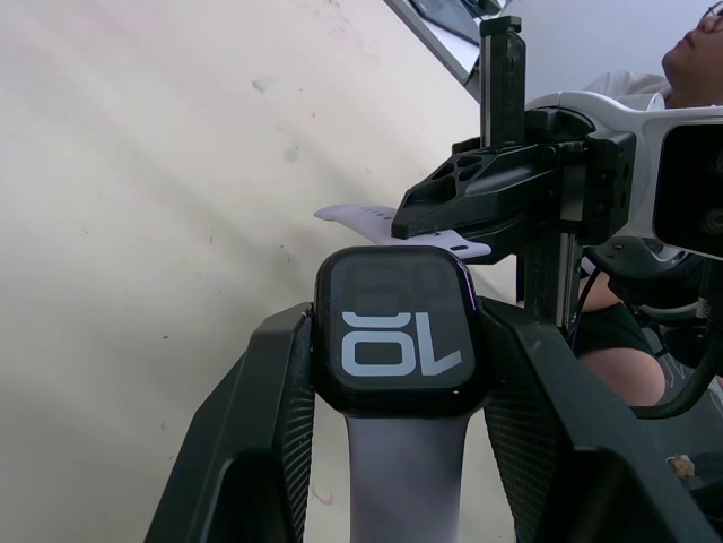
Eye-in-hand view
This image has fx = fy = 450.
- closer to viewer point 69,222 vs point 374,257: Point 374,257.
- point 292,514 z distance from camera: 65 mm.
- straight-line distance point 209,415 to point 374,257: 50 mm.
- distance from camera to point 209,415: 64 mm.
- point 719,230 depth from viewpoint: 145 mm.
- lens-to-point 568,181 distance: 145 mm.
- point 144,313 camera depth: 165 mm.
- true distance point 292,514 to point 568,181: 129 mm.
